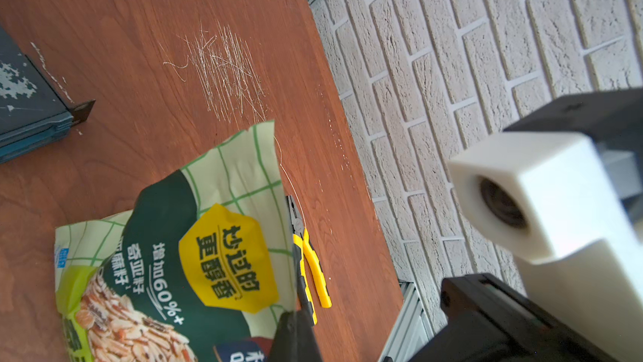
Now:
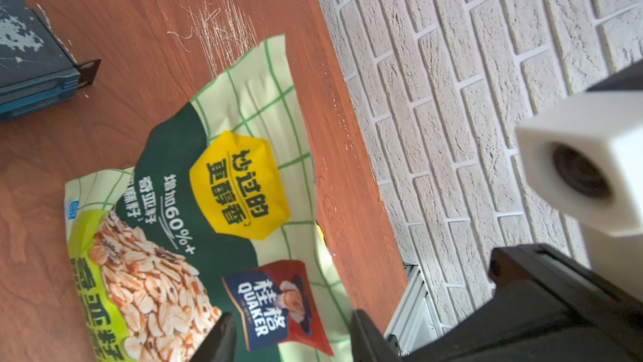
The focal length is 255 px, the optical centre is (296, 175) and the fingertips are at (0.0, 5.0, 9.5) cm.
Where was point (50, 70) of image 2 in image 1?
[42, 116]
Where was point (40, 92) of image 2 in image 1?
[32, 135]
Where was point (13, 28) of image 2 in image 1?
[6, 76]
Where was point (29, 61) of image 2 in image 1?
[21, 108]
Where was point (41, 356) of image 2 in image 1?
out of view
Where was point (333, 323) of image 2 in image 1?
out of view
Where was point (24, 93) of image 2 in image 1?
[15, 139]
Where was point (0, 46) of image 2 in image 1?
out of view
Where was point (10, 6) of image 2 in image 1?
[3, 53]
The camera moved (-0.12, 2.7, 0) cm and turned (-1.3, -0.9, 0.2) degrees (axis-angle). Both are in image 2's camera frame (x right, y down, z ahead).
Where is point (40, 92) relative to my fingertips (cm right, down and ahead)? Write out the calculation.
Same point in image 1: (32, 135)
Lens distortion: small
Corrected for the turn = (32, 135) rotated by (1.3, 0.9, -0.2) degrees = (39, 131)
Parallax in y = 131 − 92 = 39 px
Pixels from centre = 131 − 175 = -44 px
Depth = (focal length × move down − pixels from centre × move ahead) / parallax = (255 × 2.7 − (-44) × 0) / 39 = (688.5 − 0) / 39 = 688.5 / 39 = 17.7 cm
Right of the camera ≈ -17.8 cm
Down from the camera ≈ -5.4 cm
Offset = (right, down, depth) − fingertips = (-17.8, -5.4, 17.7) − (0.0, 5.0, 9.5) = (-17.8, -10.4, 8.2) cm
Would closing now pinch that exact spot? no
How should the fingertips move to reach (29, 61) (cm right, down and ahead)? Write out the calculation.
Same point in image 1: (21, 108)
Lens distortion: small, but non-square pixels can throw off triangulation
Depth by eye ≈ 17.0 cm
Right of the camera ≈ -17.8 cm
Down from the camera ≈ -7.2 cm
Offset = (right, down, depth) − fingertips = (-17.8, -7.2, 17.0) − (0.0, 5.0, 9.5) = (-17.8, -12.2, 7.5) cm
Would closing now pinch that exact spot? no
